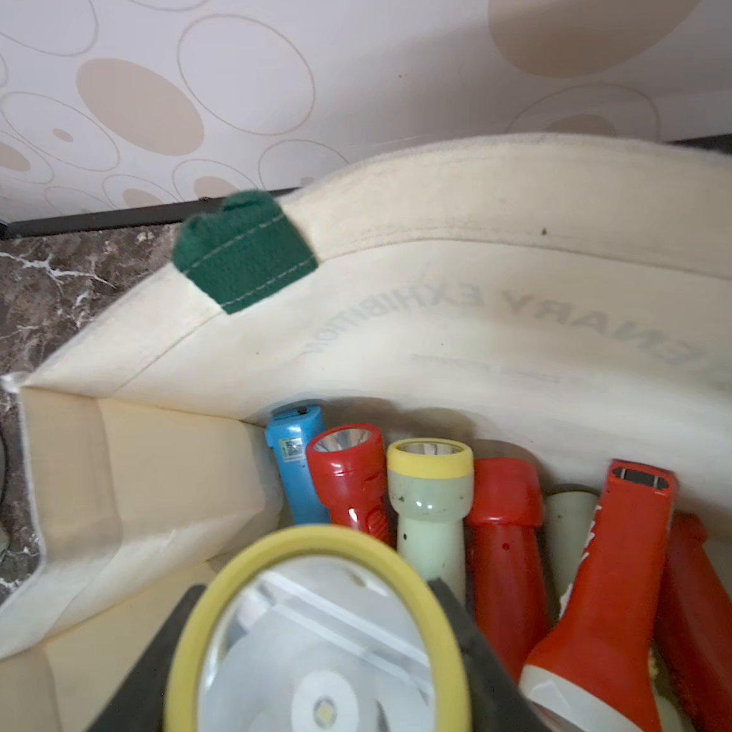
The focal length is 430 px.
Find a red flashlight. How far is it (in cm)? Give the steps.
Location: (346, 455)
Edge pixels: (316, 492), (386, 484)
Apparent span = √((386 - 316)² + (492 - 484)²) = 70 px
True span ≈ 3.9 cm
Depth = focal length × true span / apparent span = 430 × 3.9 / 70 = 24.0 cm
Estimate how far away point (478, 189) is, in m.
0.11
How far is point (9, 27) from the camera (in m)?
0.31
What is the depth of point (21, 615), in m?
0.14
